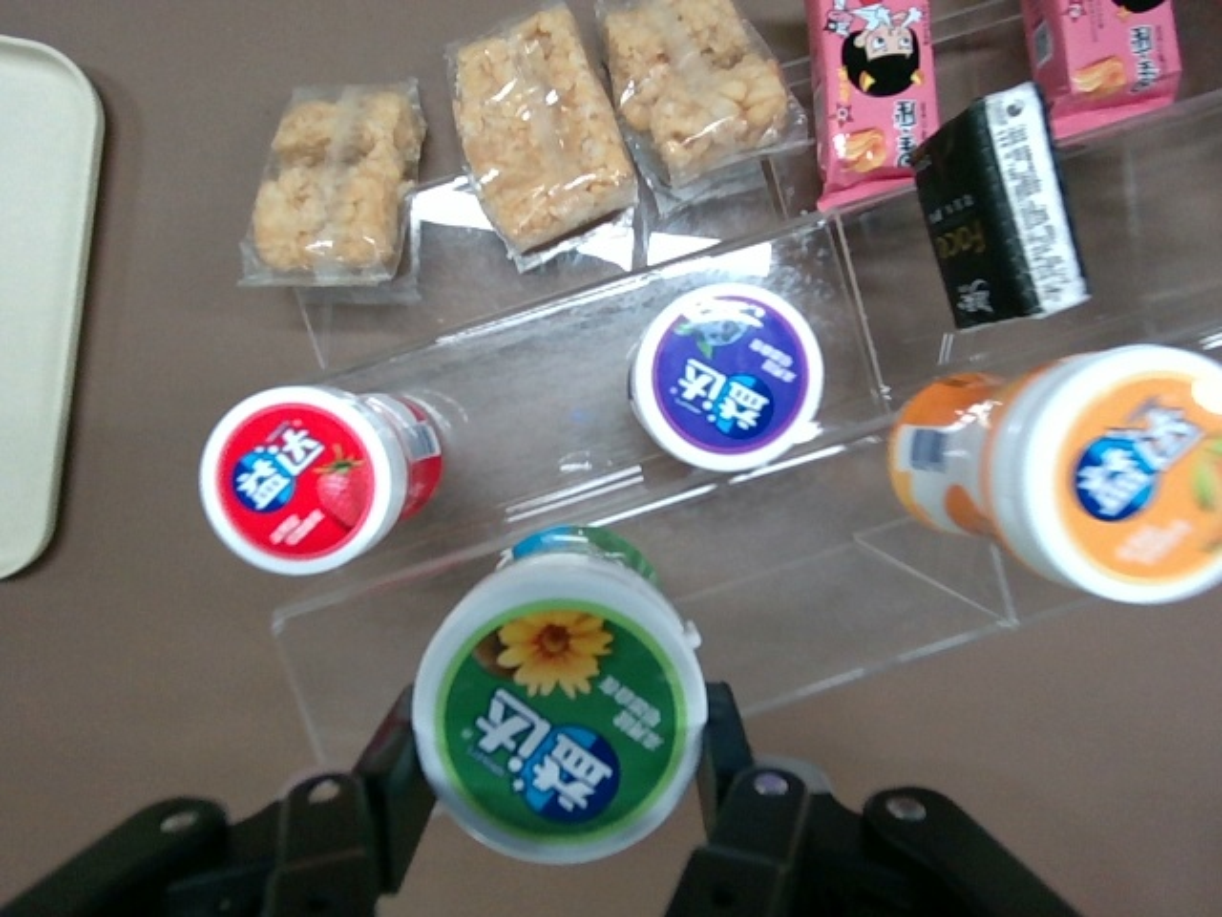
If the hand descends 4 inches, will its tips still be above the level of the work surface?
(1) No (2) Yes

2

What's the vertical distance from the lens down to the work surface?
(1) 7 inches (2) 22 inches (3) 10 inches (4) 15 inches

4

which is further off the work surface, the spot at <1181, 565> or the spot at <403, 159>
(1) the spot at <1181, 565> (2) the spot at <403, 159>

1

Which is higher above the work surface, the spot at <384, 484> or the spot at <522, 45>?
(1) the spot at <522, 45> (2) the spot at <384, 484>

2

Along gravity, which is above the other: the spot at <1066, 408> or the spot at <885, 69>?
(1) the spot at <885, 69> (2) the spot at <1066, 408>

2

